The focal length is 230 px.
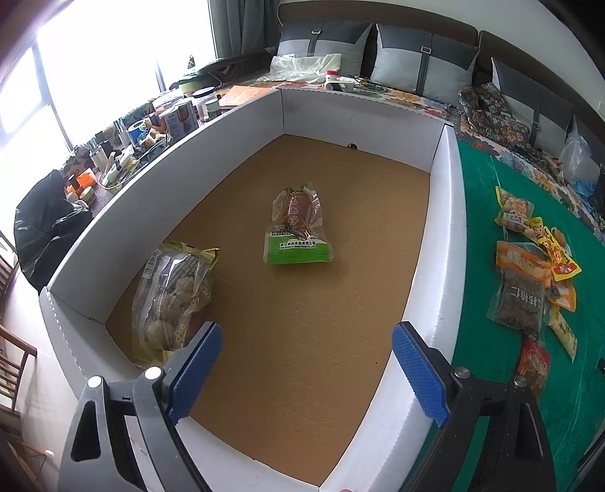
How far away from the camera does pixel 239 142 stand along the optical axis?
0.325m

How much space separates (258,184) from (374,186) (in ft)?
0.546

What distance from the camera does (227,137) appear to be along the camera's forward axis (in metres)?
0.295

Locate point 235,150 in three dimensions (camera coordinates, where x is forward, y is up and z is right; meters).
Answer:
(0.323, 0.173, -0.110)

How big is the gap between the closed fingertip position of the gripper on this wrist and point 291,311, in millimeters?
85

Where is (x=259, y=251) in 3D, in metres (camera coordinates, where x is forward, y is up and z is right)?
(0.252, 0.010, -0.050)

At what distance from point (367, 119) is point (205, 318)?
0.364 m

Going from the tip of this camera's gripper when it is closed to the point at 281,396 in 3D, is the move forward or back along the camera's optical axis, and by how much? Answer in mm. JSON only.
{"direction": "forward", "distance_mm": 39}

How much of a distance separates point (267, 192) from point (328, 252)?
135mm

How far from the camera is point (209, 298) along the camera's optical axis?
19.7cm

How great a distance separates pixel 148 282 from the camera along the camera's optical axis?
0.565 feet

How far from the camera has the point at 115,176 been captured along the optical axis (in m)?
0.430

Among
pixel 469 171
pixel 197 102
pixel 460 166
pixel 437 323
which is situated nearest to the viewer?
pixel 437 323

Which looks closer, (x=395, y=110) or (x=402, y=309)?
(x=402, y=309)

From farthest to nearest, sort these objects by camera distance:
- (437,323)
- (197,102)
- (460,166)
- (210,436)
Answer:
(197,102), (460,166), (210,436), (437,323)

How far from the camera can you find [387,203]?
11.45 inches

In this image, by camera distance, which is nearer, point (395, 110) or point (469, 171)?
point (395, 110)

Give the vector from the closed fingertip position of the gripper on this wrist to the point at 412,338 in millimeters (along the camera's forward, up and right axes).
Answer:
(-41, 1, 47)

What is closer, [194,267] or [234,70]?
[194,267]

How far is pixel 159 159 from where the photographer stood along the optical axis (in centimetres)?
21.6

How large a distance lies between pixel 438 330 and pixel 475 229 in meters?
0.245

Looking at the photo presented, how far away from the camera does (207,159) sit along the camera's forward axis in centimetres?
28.2

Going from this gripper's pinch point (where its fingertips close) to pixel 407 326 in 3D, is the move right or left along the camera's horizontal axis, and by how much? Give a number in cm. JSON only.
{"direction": "right", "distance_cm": 4.8}

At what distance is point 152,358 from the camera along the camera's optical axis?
158 millimetres

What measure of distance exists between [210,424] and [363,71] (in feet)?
4.863

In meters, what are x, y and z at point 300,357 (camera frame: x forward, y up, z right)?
(0.189, -0.083, -0.004)

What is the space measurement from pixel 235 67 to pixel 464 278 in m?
1.613
